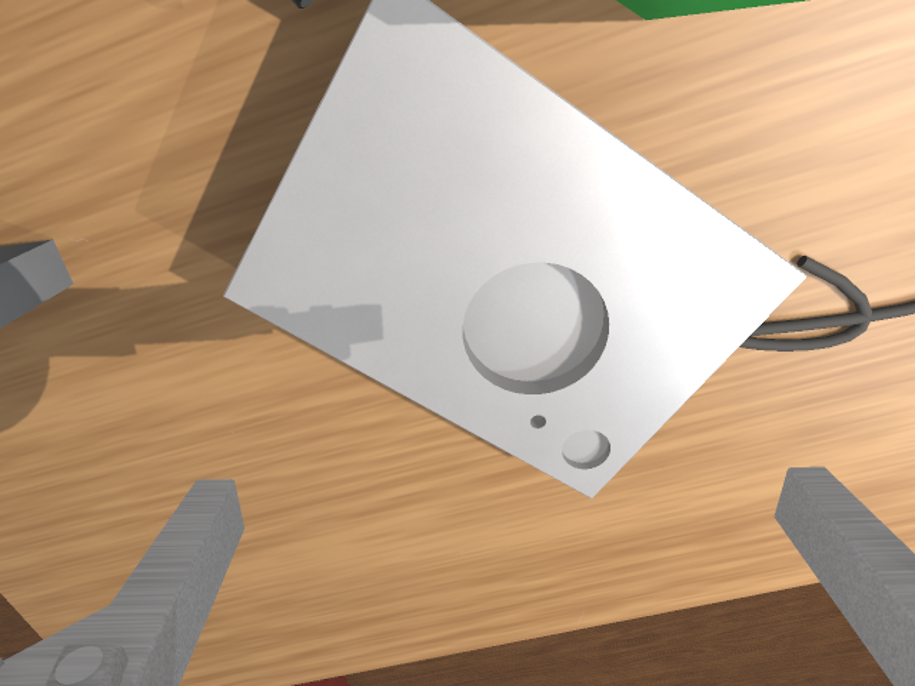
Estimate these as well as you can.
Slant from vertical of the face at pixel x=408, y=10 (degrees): 90°
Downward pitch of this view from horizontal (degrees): 63°
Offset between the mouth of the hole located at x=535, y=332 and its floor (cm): 1cm
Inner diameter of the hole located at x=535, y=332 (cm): 5cm
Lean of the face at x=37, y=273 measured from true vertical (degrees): 0°
